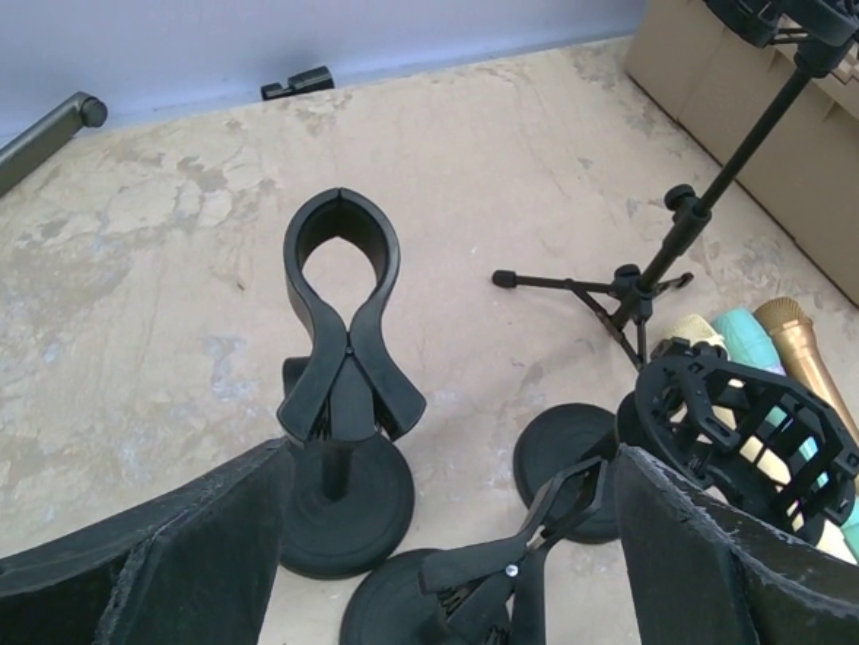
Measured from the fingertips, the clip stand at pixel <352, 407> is 90 mm away.
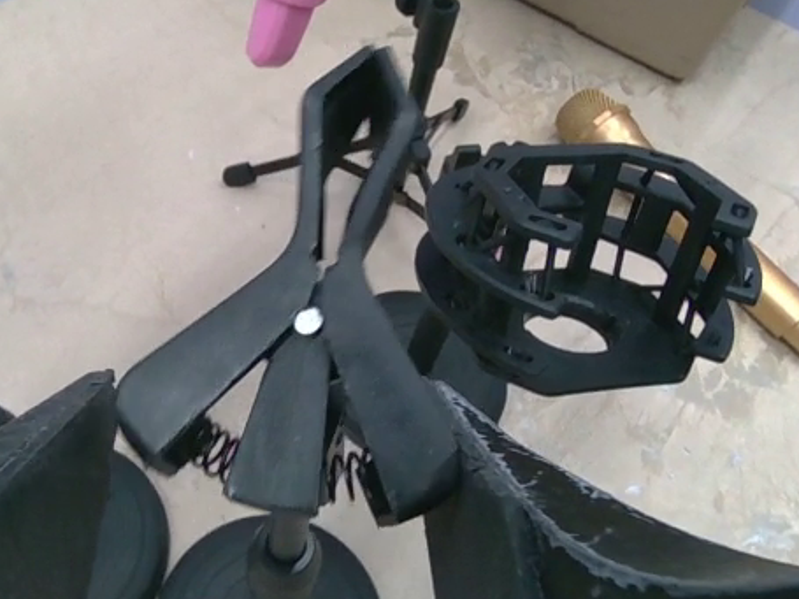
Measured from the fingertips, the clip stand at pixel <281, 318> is 32 mm away.
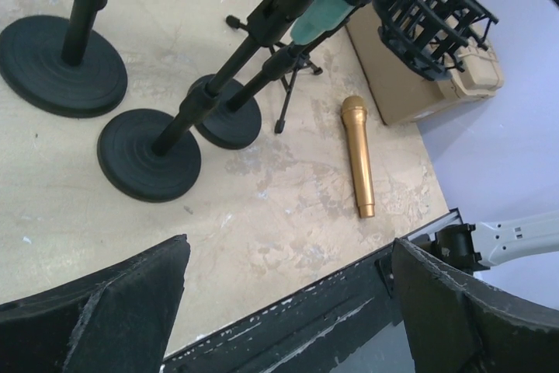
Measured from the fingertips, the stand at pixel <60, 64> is 333 mm away.
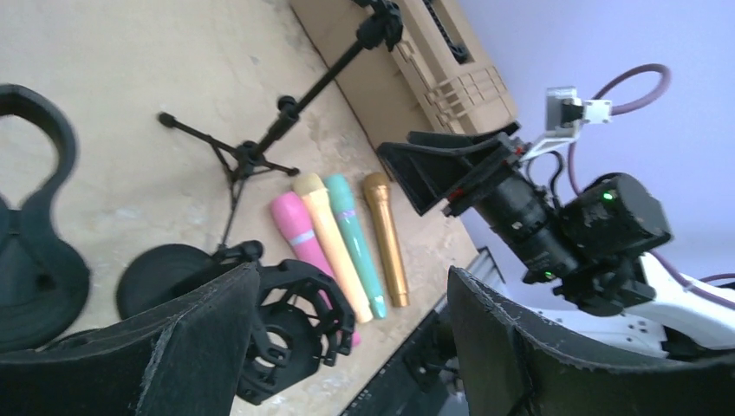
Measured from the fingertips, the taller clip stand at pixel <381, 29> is 231 mm away.
